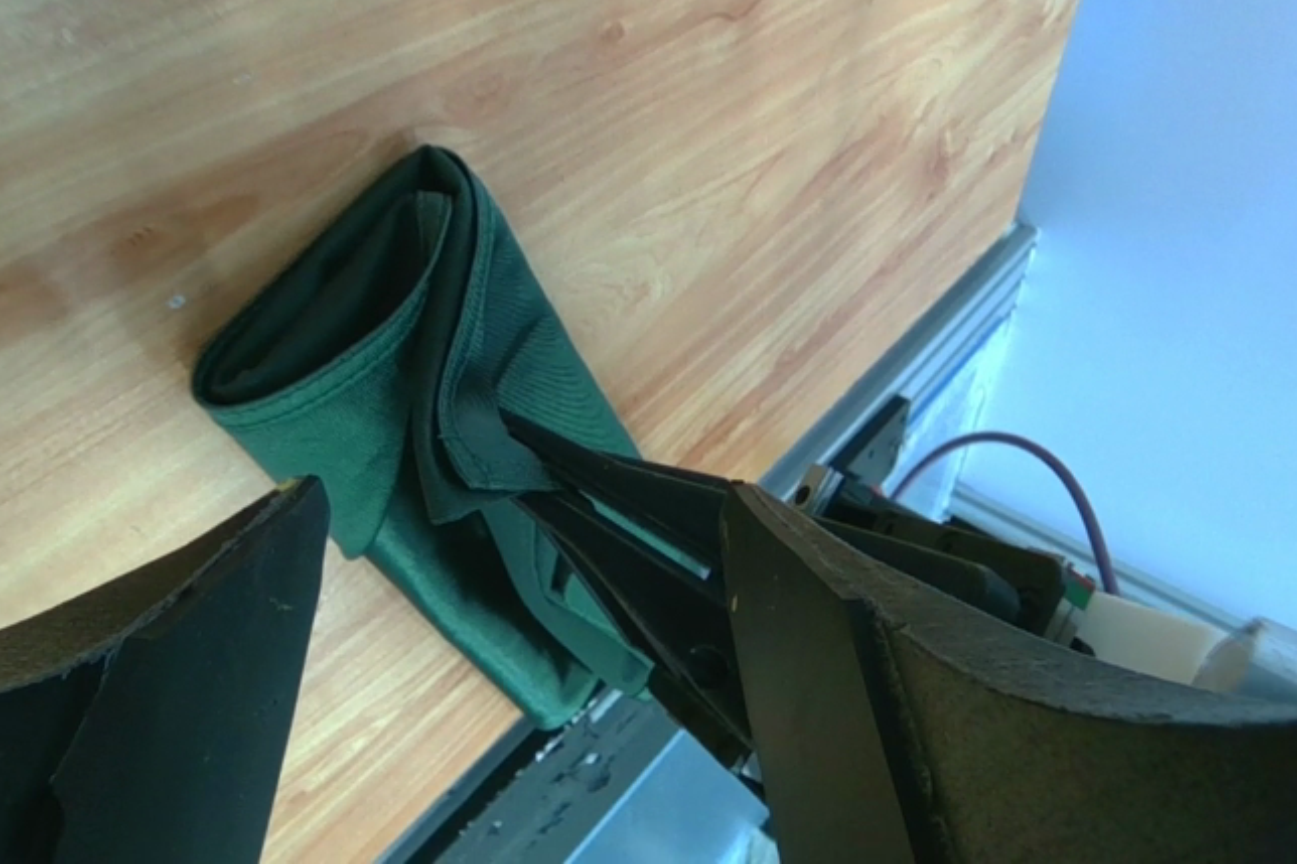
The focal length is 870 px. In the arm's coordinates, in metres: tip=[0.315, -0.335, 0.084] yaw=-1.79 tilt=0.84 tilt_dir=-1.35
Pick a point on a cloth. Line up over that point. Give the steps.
Cloth: at (399, 339)
Where the gripper would land: (337, 376)
Error right in the picture ≈ 0.017 m
Error up in the picture ≈ 0.004 m
Picture right, in the arm's axes = (cos(yaw), sin(yaw)) = (cos(-1.79), sin(-1.79)) = (-0.217, -0.976)
Picture up, in the arm's axes = (-sin(yaw), cos(yaw)) = (0.976, -0.217)
Move = error right * picture right + error up * picture up = 0.017 * (-0.217, -0.976) + 0.004 * (0.976, -0.217) = (0.000, -0.017) m
New position = tip + move = (0.315, -0.335) + (0.000, -0.017) = (0.315, -0.352) m
Length of the move = sqrt(0.000^2 + (-0.017)^2) = 0.017 m
Lined up before moving (within 0.02 m)? 0.017 < 0.02, so yes
